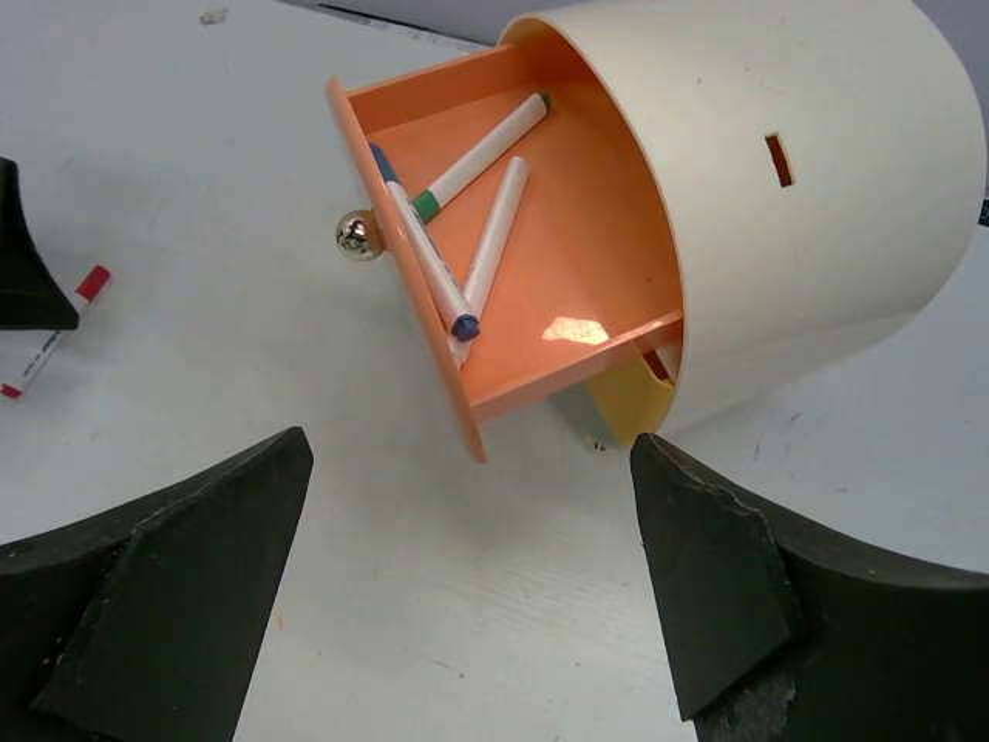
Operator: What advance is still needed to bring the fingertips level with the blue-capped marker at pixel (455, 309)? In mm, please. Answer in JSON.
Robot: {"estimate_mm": 103}
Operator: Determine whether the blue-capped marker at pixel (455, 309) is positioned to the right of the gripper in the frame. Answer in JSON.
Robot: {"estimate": false}
